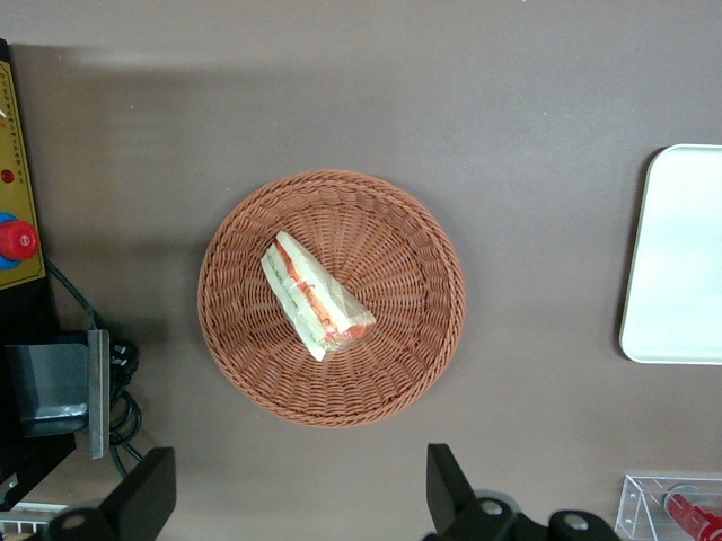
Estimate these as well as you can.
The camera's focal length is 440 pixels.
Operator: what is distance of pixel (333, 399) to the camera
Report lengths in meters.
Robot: 0.526 meters.
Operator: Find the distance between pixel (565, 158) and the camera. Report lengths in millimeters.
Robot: 502 millimeters.
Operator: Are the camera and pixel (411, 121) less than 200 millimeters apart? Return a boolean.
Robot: False
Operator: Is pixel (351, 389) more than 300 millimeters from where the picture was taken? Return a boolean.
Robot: True
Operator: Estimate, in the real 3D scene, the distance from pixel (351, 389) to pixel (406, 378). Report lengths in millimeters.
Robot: 70 millimeters.
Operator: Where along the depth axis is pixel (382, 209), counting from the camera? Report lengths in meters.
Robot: 0.479 meters.
